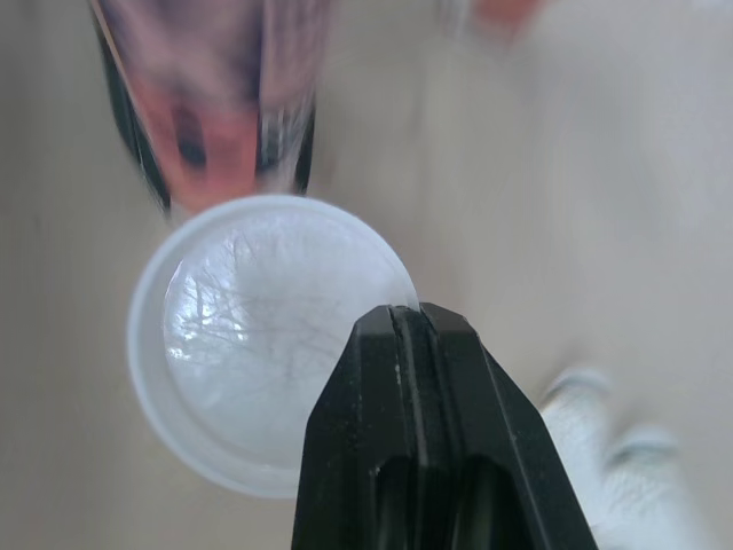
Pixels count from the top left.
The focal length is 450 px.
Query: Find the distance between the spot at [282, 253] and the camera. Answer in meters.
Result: 0.109
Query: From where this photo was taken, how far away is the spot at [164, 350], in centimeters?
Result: 10.3
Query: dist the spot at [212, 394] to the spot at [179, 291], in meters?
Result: 0.025
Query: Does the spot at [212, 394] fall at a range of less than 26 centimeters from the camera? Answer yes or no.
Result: Yes.
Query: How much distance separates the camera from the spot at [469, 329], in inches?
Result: 3.0
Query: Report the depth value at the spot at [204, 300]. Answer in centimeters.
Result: 10.6
